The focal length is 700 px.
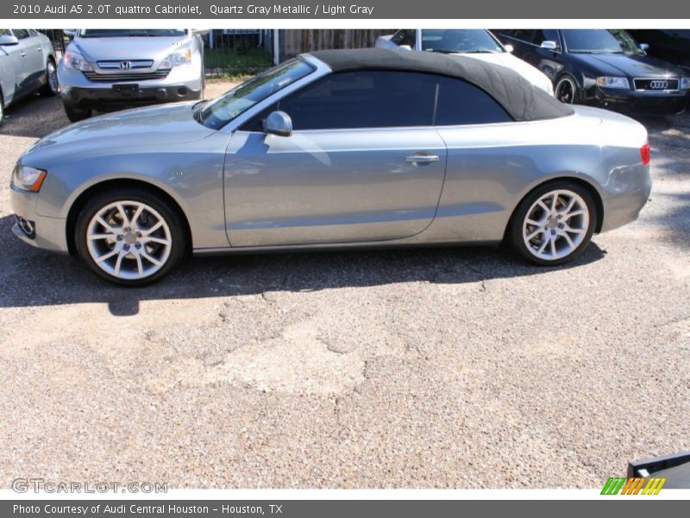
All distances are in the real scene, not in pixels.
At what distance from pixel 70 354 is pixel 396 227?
2.34 meters

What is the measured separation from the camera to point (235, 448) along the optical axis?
333cm

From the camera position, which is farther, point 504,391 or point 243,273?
point 243,273

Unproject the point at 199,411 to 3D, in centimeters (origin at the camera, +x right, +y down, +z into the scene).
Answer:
(-75, 78, 359)

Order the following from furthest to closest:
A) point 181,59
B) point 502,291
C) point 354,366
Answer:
point 181,59 > point 502,291 > point 354,366

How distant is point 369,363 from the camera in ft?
13.4

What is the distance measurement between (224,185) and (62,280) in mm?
1386

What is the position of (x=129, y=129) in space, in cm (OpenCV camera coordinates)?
(-154, -92, 501)

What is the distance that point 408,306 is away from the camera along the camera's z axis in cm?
476

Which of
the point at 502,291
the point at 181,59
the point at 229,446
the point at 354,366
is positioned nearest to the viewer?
the point at 229,446

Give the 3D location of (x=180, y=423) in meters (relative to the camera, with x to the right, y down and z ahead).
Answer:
(-0.82, 0.82, 3.50)

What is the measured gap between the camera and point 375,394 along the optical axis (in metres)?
3.77

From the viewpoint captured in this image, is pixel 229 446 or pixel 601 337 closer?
pixel 229 446

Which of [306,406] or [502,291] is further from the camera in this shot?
[502,291]

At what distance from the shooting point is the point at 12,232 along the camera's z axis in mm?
5355

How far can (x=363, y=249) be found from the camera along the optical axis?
5.18 metres

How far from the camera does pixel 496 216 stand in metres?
5.17

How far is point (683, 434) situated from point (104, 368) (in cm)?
310

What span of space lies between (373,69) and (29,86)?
757cm

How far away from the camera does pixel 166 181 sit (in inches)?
185

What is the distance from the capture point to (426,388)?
3.84 metres

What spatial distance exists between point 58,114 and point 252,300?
714cm

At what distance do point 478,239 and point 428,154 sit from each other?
2.56ft
